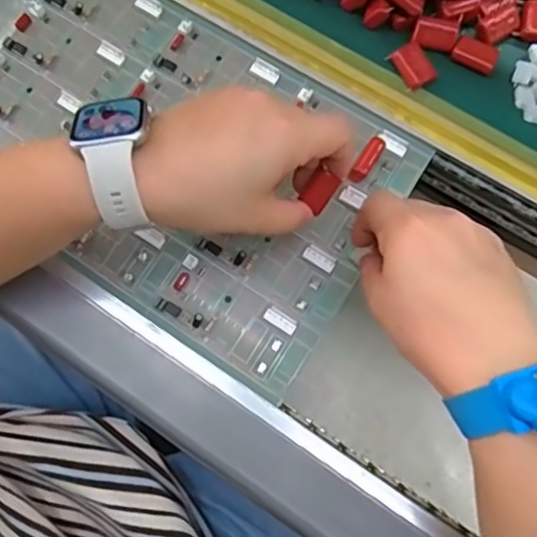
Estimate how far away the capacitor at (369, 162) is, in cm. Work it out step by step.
Opposite edges: (381, 137), (352, 182)
Physical span: about 3.3 cm
Span in the image = sqrt((381 - 352)^2 + (182 - 137)^2) = 54 px
Focal length: about 620 px
Distance = focal length * physical span / span in the image = 620 * 3.3 / 54 = 37.9 cm
